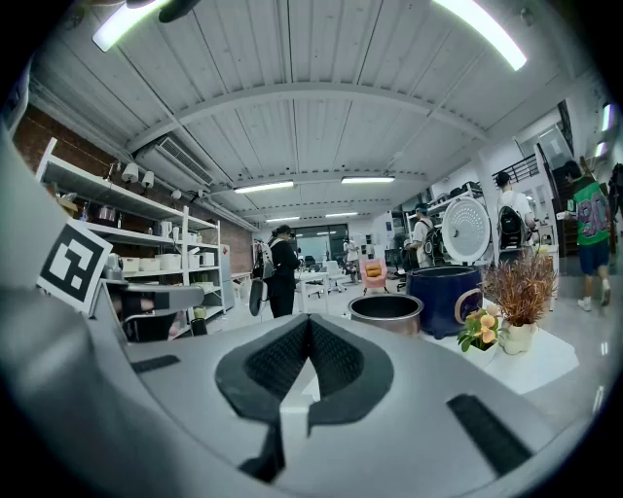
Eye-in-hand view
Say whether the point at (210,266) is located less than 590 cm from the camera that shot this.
Yes.
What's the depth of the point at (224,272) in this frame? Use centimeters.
291.5
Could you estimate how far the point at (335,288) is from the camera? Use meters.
4.162
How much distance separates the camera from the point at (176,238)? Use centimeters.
174.8
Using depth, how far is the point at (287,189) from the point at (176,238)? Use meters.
2.745
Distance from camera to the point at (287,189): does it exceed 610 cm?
No.
